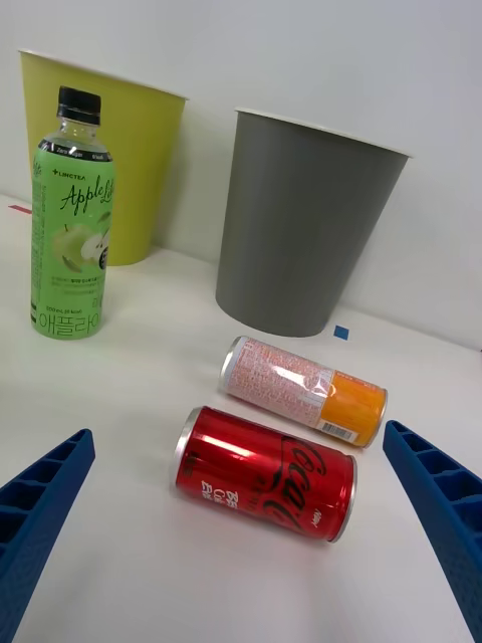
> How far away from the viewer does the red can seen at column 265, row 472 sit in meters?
0.223 m
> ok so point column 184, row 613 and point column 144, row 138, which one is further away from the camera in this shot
point column 144, row 138
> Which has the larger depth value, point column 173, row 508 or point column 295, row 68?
point column 295, row 68
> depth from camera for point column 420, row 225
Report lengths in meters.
0.546 m
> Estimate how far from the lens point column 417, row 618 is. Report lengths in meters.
0.215 m
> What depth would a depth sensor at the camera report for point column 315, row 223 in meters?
0.407 m
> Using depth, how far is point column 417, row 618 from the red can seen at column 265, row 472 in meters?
0.114 m
